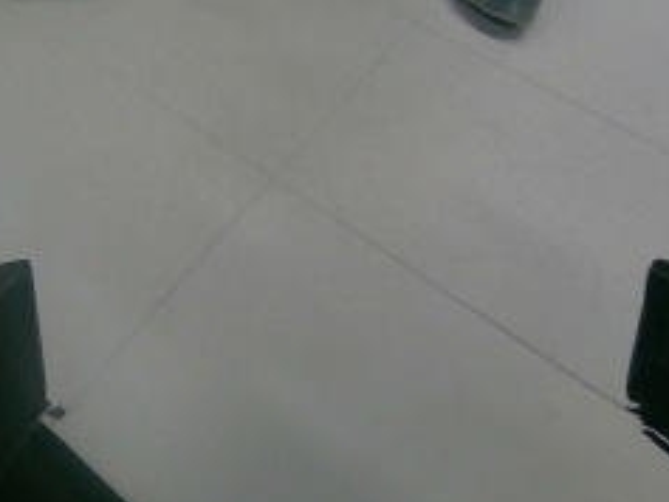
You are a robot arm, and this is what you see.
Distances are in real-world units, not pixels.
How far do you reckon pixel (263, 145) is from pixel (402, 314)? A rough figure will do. 8 cm.
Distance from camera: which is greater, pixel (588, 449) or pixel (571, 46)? Pixel (571, 46).
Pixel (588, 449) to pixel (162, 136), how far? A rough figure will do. 17 cm.
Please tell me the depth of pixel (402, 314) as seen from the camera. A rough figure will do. 20 cm.
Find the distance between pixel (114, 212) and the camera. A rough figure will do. 21 cm.
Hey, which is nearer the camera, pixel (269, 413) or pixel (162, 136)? Pixel (269, 413).
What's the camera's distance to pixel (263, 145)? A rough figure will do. 22 cm.
